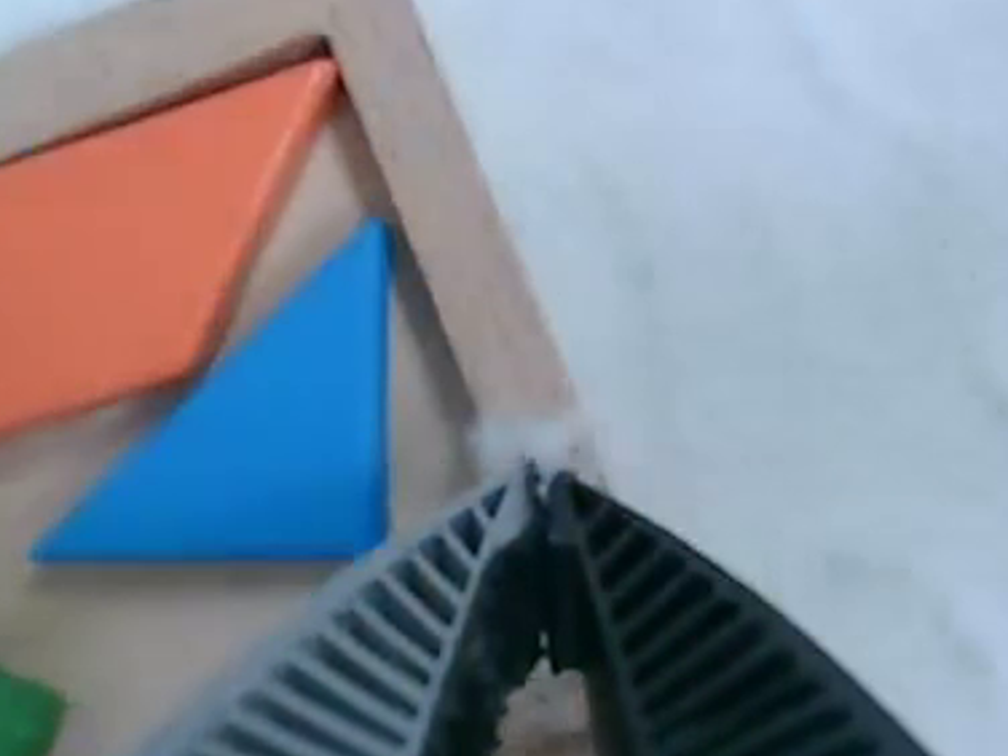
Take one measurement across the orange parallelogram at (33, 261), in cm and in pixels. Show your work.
Physical size ≈ 3.0 cm
Edge pixels: (0, 166), (84, 409)
Size in pixels = √((84 - 0)² + (409 - 166)²) = 257 px
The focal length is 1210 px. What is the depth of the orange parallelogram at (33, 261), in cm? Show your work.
Depth = focal length × physical size / size in pixels = 1210 × 3.0 / 257 = 14.1 cm
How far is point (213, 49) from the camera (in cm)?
14.4
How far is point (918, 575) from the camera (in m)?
0.150
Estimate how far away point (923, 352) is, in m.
0.151
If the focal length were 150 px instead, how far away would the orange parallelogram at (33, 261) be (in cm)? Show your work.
Depth = focal length × physical size / size in pixels = 150 × 3.0 / 257 = 1.8 cm
